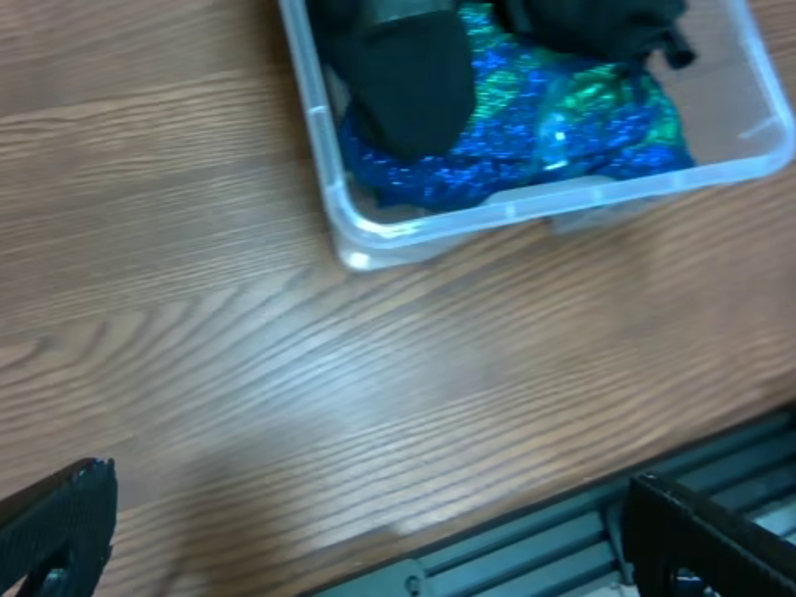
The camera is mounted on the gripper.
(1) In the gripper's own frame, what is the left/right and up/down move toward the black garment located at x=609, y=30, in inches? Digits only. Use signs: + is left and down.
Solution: (-5.2, -3.0)
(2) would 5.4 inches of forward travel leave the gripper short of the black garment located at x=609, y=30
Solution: Yes
